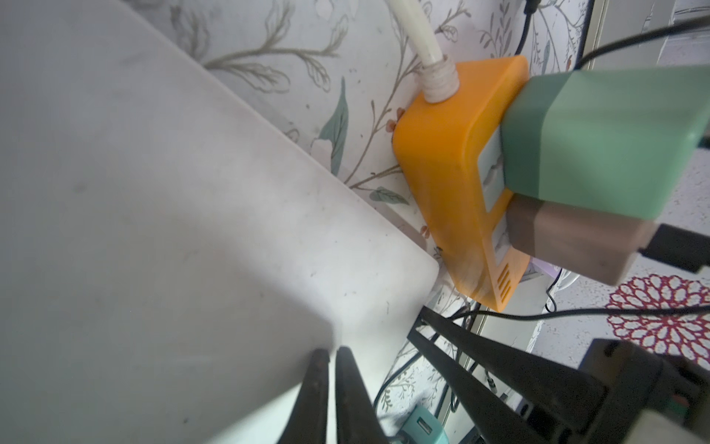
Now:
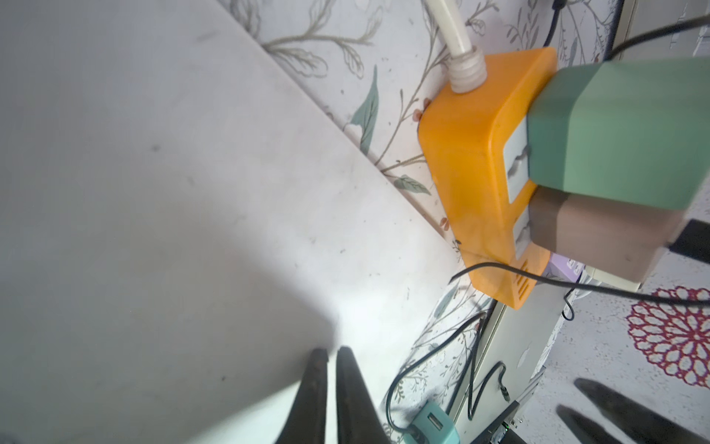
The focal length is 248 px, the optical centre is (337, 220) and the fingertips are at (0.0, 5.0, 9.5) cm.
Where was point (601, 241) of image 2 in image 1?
[577, 247]
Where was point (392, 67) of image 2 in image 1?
[361, 79]
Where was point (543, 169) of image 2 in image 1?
[518, 177]
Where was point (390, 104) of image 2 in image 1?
[361, 116]
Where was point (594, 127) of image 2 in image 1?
[567, 137]
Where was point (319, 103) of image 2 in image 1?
[279, 122]
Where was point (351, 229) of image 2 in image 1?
[325, 250]
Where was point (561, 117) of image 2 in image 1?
[533, 127]
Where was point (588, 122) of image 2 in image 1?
[561, 132]
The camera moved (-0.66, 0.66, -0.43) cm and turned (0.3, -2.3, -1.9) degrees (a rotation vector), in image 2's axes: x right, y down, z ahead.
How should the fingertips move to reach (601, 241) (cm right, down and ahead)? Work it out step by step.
Match in image 1: (577, 247)
Lens distortion: small
Corrected for the turn = (577, 247) rotated by (-0.3, 2.3, 1.9) degrees = (596, 258)
Shift in y = 258 - 241 = 17 px
Pixels from centre = 258 - 220 = 38 px
Depth = (focal length * move down - pixels from centre * move ahead) / shift = (248 * 0.66 - 38 * (-0.43)) / 17 = (163.68 - (-16.34)) / 17 = 180.02 / 17 = 10.6 cm
Right of the camera = (x - centre x) * depth / focal length = (601 - 337) * 10.6 / 248 = 11.3 cm
Down from the camera = (y - centre y) * depth / focal length = (241 - 220) * 10.6 / 248 = 0.9 cm
Offset = (right, down, depth) - fingertips = (11.3, 0.9, 10.6) - (0.0, 5.0, 9.5) = (11.3, -4.1, 1.1) cm
Between the fingers? no
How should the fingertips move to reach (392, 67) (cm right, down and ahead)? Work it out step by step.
Match in image 1: (361, 79)
Lens distortion: small, but non-square pixels can throw off triangulation
Depth by eye ≈ 9.0 cm
Right of the camera ≈ 2.0 cm
Down from the camera ≈ -5.2 cm
Offset = (right, down, depth) - fingertips = (2.0, -5.2, 9.0) - (0.0, 5.0, 9.5) = (2.0, -10.2, -0.5) cm
Between the fingers? no
